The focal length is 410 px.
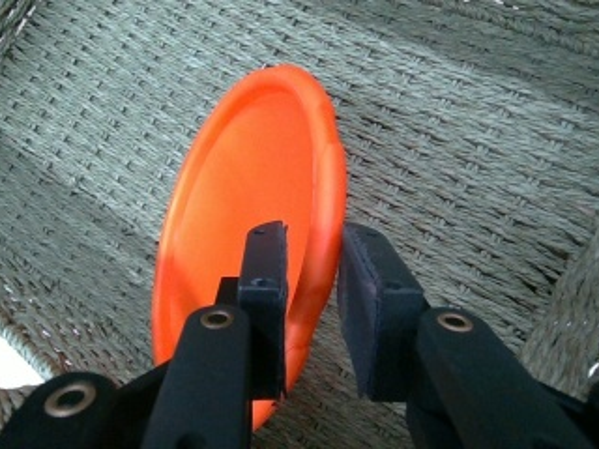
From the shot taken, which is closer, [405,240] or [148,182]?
[405,240]

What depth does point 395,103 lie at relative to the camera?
0.726 feet

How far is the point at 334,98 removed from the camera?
23.0 cm

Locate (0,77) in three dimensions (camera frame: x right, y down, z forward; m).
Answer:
(-0.216, -0.106, 0.277)

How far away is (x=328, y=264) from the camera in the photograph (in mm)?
95

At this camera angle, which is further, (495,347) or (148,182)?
(148,182)

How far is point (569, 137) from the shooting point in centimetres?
20.2

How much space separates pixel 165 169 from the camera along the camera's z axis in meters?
0.24

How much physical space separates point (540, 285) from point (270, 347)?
6.34 inches

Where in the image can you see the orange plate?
(249, 176)

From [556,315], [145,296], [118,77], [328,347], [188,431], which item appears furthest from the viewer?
[118,77]

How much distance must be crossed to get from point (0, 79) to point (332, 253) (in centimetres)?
30.8

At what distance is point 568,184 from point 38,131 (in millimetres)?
313

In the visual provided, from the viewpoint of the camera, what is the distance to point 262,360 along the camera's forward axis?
7.7cm

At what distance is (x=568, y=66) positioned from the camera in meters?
0.21

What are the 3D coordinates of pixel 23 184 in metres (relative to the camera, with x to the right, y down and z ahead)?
(-0.184, -0.027, 0.257)

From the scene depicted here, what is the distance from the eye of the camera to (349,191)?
217 mm

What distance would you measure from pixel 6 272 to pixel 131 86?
0.14m
